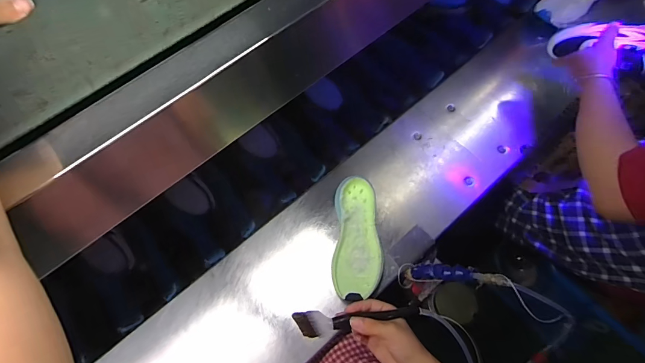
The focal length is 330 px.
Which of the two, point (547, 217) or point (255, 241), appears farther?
point (547, 217)

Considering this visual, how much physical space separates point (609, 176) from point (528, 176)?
1.224 ft

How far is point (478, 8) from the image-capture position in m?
0.953

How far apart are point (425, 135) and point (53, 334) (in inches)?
27.08

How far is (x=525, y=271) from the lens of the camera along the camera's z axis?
3.501 ft

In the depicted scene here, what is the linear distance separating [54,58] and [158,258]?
49.9cm

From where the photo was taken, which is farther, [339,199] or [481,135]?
[481,135]

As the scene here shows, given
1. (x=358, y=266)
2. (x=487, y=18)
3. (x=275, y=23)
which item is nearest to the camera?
(x=275, y=23)

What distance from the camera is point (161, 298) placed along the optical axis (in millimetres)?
686

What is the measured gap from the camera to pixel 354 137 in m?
0.818

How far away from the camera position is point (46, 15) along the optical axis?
0.314 metres

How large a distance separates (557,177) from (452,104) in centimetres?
31.2

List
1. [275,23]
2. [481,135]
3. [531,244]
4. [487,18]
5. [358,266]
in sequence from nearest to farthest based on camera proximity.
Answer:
1. [275,23]
2. [358,266]
3. [481,135]
4. [531,244]
5. [487,18]

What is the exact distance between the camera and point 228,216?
72.6 centimetres

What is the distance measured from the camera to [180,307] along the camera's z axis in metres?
0.603

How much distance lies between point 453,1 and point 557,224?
57.3cm

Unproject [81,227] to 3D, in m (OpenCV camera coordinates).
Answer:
(-0.490, 0.092, 0.680)

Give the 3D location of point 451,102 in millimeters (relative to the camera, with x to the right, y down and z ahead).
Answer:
(294, -180, 762)

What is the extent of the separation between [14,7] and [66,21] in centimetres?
4.8

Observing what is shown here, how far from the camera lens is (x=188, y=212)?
2.303 ft

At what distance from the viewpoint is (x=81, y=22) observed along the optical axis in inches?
12.27

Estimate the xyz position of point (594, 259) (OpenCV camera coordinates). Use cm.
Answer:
(53.6, 15.4, 65.9)

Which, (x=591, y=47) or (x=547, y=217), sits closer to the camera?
(x=591, y=47)
